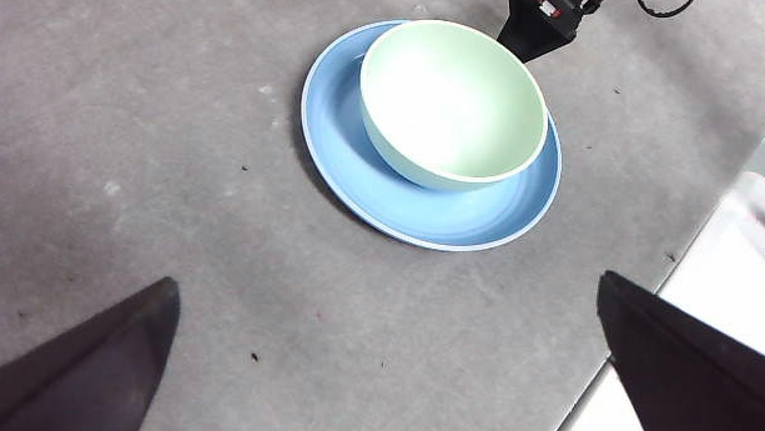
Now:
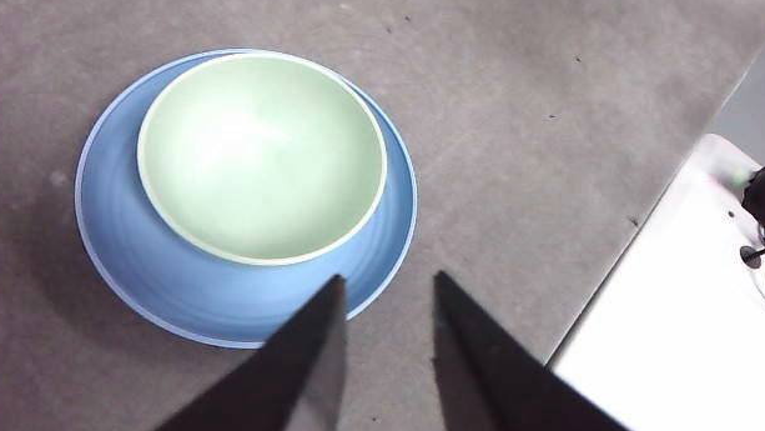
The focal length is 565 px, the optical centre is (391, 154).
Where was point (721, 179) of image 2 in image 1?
[761, 217]
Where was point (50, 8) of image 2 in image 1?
[111, 24]
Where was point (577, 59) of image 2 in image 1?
[615, 90]
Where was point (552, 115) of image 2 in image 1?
[590, 146]
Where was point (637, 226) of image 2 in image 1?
[674, 261]
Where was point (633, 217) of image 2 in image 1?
[671, 253]
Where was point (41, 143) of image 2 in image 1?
[98, 153]
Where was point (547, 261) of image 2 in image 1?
[583, 293]
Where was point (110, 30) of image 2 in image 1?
[166, 48]
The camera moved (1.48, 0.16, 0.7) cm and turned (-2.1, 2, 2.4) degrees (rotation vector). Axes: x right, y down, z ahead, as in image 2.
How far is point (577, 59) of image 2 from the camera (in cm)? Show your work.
In image 1: (615, 90)
Lens distortion: small
With the camera's turn undone = (615, 90) rotated by (2.1, -2, -2.4) degrees = (590, 61)
Parallax in x = 590 - 577 = 13 px
Pixels from centre = 590 - 391 = 199 px
Depth = (focal length · move right - pixels from centre · move ahead) / parallax = (565 · 1.48 - 199 · 0.7) / 13 = (836.2 - 139.3) / 13 = 696.9 / 13 = 53.6 cm
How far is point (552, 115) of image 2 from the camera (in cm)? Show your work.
In image 1: (590, 146)
Lens distortion: small
With the camera's turn undone = (590, 146) rotated by (2.1, -2, -2.4) degrees = (567, 118)
Parallax in x = 567 - 552 = 15 px
Pixels from centre = 567 - 391 = 176 px
Depth = (focal length · move right - pixels from centre · move ahead) / parallax = (565 · 1.48 - 176 · 0.7) / 15 = (836.2 - 123.2) / 15 = 713 / 15 = 47.5 cm
